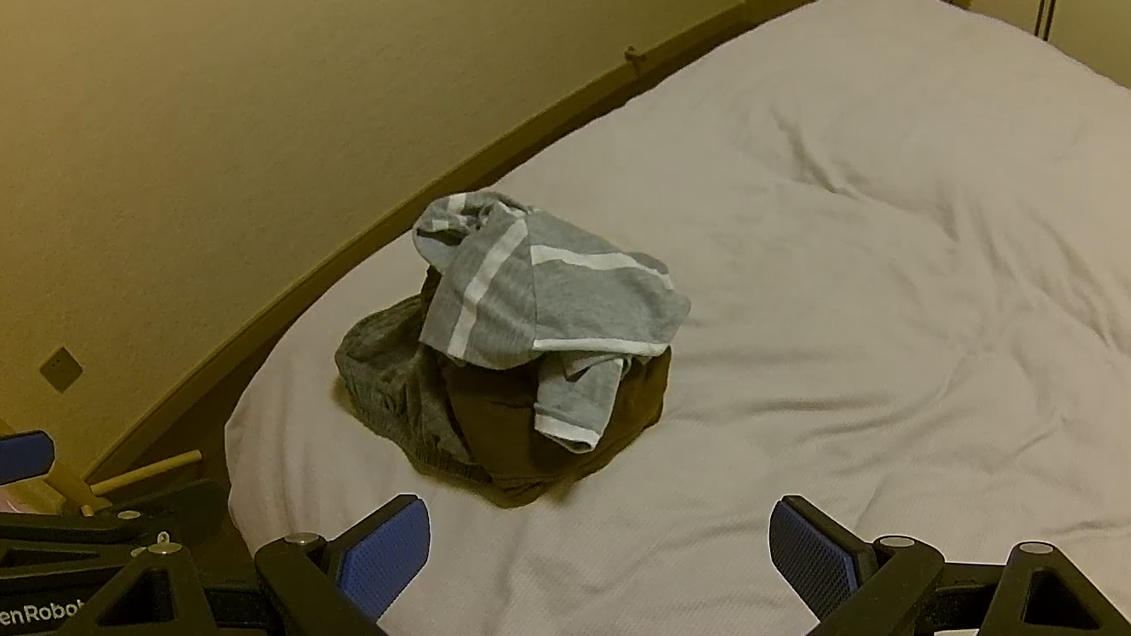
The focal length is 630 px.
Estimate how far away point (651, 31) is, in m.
2.906
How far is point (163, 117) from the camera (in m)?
1.495
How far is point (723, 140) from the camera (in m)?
0.839
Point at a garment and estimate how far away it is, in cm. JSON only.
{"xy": [533, 286], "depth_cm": 49.9}
